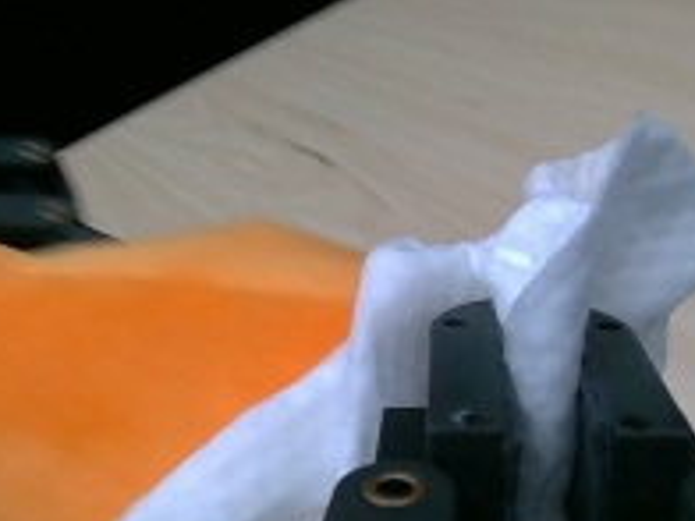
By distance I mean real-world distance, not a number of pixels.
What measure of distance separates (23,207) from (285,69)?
364 mm

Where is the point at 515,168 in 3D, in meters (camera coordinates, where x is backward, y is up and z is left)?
(-0.356, 0.043, -0.079)

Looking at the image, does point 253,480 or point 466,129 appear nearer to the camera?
point 253,480

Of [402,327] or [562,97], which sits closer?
[402,327]

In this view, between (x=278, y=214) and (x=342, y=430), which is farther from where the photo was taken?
(x=278, y=214)

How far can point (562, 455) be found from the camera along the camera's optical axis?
3.29 inches

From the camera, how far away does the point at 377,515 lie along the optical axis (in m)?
0.064

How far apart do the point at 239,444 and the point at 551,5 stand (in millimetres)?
464

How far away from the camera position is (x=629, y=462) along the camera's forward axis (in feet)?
0.227

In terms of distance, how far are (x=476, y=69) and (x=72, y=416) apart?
1.269 feet

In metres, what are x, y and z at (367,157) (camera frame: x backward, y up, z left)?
(-0.409, 0.053, -0.012)

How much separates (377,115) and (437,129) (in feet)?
0.158

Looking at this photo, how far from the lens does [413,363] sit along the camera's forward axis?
97 mm

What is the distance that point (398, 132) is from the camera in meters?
0.420

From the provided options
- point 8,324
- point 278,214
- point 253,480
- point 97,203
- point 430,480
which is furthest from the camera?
point 97,203

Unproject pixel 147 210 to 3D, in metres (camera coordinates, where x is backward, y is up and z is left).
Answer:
(-0.440, 0.026, 0.107)

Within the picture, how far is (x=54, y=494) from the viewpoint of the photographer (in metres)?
0.101

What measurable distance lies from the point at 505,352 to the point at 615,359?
0.013 m

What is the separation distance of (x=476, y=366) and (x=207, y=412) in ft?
0.134

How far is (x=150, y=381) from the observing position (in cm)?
10.9

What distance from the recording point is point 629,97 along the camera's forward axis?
375 millimetres

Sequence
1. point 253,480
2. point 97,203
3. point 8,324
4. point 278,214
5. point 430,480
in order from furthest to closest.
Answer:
point 97,203, point 278,214, point 8,324, point 253,480, point 430,480

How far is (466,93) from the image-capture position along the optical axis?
0.432 meters
